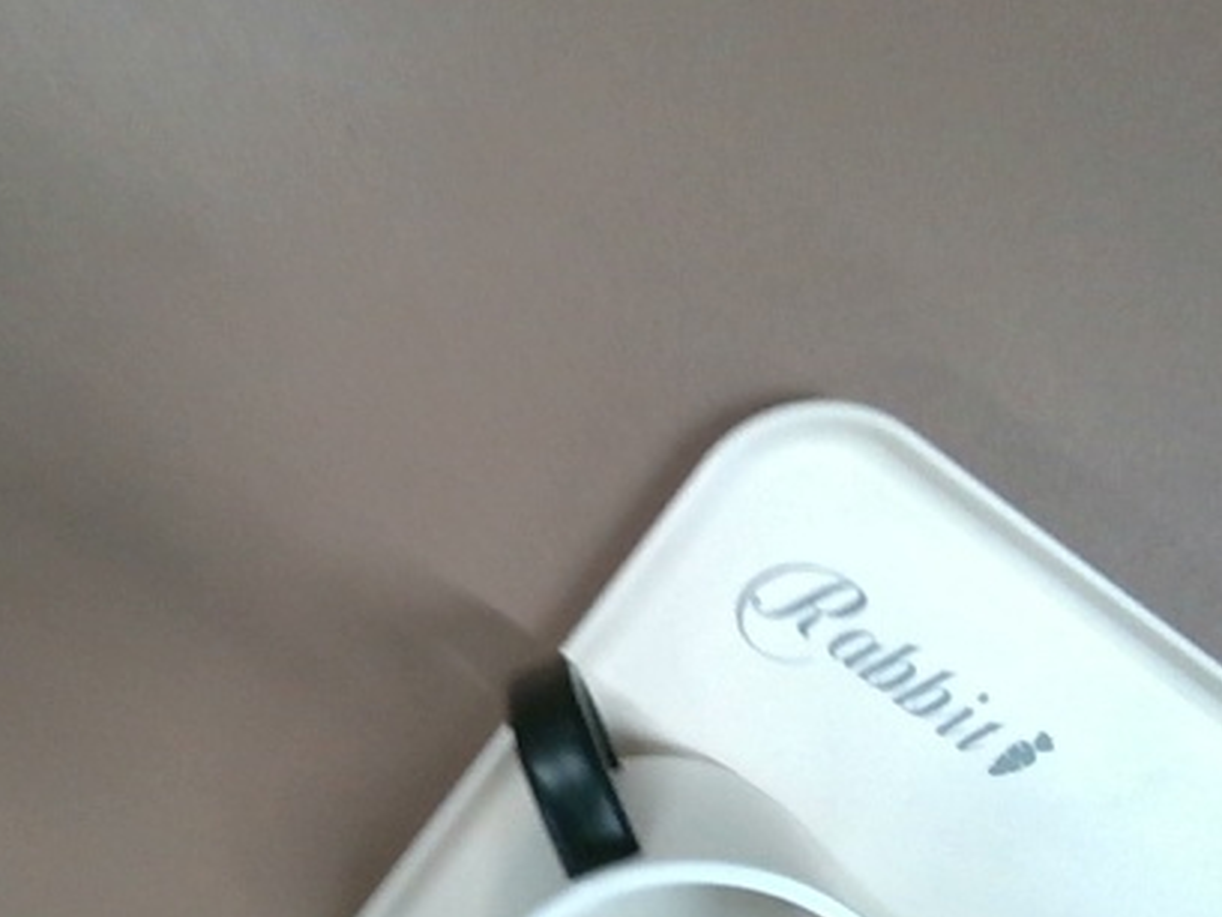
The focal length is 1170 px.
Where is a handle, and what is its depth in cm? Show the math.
Pixel: (567, 762)
Edges: (529, 782), (613, 750)
Size in the image = √((613 − 529)² + (782 − 750)²) = 90 px
Physical size ≈ 1.8 cm
Depth = focal length × physical size / size in the image = 1170 × 1.8 / 90 = 23.4 cm
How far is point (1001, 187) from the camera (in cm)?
27.1
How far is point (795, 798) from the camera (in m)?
0.295
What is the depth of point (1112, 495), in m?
0.281
